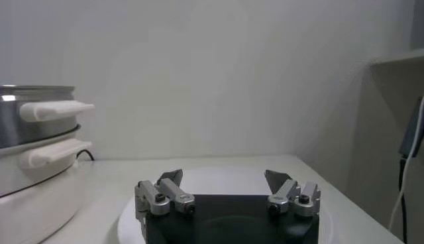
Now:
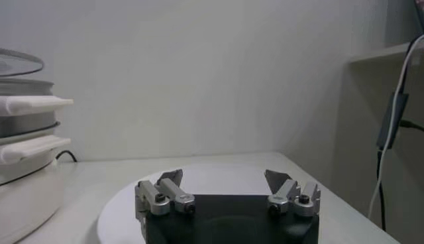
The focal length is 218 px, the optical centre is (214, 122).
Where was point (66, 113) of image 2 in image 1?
[86, 115]
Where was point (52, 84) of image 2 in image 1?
[73, 88]
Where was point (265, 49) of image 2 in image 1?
[283, 51]
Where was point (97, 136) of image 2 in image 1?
[114, 136]
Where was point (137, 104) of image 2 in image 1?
[153, 105]
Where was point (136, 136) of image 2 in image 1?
[152, 137]
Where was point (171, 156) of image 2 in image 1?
[185, 157]
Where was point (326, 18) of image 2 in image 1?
[347, 19]
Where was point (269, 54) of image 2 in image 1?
[287, 56]
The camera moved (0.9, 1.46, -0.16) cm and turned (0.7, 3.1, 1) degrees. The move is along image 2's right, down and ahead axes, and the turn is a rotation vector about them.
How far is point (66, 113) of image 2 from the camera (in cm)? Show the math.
In image 1: (86, 115)
Lens distortion: small
Corrected for the turn = (86, 115) rotated by (-0.7, -3.1, -1) degrees = (70, 120)
Parallax in y = 120 - 113 = 7 px, too small to triangulate
Estimated depth: about 62.5 cm
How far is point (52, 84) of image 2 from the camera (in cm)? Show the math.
In image 1: (73, 88)
Lens distortion: small
Corrected for the turn = (73, 88) rotated by (-0.7, -3.1, -1) degrees = (55, 92)
Parallax in y = 92 - 84 = 8 px, too small to triangulate
Estimated depth: about 35.4 cm
